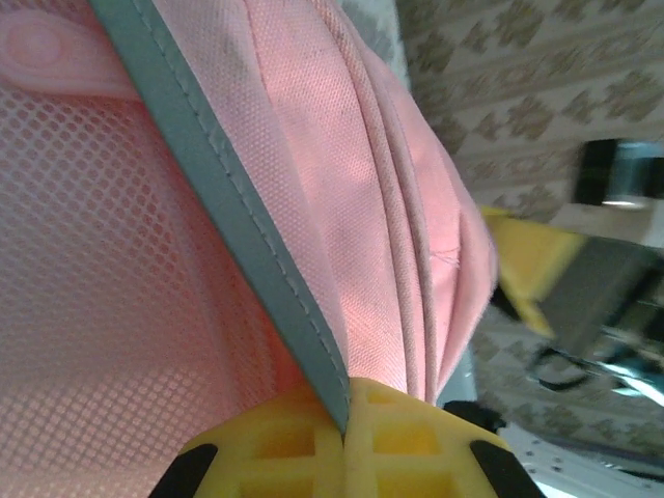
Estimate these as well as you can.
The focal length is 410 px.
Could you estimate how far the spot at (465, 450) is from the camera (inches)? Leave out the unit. 2.4
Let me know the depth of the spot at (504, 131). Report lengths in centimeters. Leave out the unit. 66.3
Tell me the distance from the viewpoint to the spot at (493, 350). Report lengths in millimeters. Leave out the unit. 795
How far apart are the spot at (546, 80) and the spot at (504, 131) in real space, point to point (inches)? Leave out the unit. 3.6
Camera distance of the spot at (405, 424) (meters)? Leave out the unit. 0.071
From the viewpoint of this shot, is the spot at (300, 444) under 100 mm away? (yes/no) yes
